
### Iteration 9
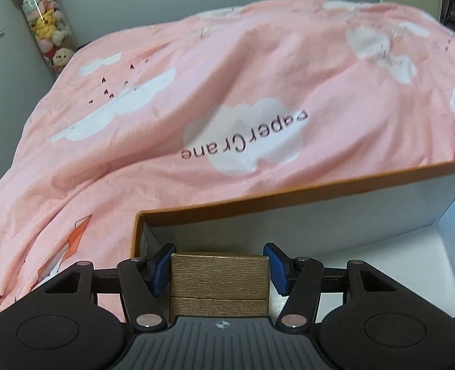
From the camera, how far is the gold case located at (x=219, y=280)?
Maybe 4.6 inches.
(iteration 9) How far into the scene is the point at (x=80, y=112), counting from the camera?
16.7 inches, roughly.

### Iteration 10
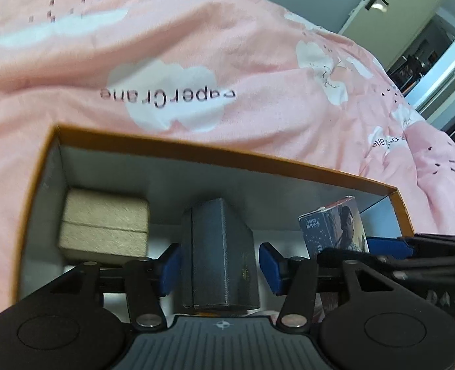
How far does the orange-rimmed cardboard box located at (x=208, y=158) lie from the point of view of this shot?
The orange-rimmed cardboard box located at (x=208, y=158) sits about 5.6 inches away.
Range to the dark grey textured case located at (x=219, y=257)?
5.5 inches or so.
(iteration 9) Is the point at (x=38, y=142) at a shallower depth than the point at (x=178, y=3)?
Yes
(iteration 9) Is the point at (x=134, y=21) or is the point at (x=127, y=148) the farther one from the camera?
That would be the point at (x=134, y=21).
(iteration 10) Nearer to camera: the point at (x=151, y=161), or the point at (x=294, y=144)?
The point at (x=151, y=161) is closest.
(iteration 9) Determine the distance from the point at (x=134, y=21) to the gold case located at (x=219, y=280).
Best guess: 75.3 inches.
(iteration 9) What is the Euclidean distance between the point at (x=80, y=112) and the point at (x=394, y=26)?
Roughly 39.3 inches.
